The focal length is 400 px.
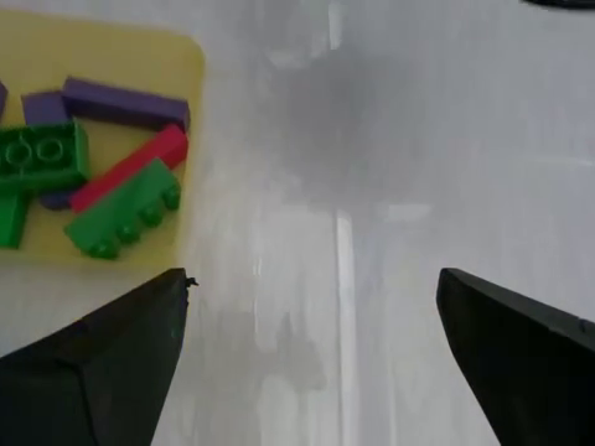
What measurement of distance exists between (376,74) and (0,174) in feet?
0.857

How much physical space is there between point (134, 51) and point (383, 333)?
0.850 ft

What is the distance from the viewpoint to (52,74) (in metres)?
0.266

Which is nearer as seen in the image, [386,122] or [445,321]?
[445,321]

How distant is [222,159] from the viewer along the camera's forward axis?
276mm

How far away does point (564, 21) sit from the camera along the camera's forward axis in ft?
1.184

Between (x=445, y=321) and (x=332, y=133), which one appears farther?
(x=332, y=133)

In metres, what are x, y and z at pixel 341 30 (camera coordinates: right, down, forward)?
(0.034, -0.152, 0.323)

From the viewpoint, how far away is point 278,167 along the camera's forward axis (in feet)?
0.923

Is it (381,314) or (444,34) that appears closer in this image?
(381,314)

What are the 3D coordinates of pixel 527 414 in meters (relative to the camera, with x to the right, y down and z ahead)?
(0.042, 0.036, 0.078)

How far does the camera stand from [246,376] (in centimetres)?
24.1

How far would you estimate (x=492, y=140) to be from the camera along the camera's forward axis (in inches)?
12.42

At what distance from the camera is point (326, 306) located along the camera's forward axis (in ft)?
0.854

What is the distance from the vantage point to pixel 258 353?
0.245m

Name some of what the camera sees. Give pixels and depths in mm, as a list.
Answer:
- yellow tray [140,74]: 278 mm

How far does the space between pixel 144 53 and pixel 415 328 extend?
0.266 m

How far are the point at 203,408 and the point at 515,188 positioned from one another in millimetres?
261
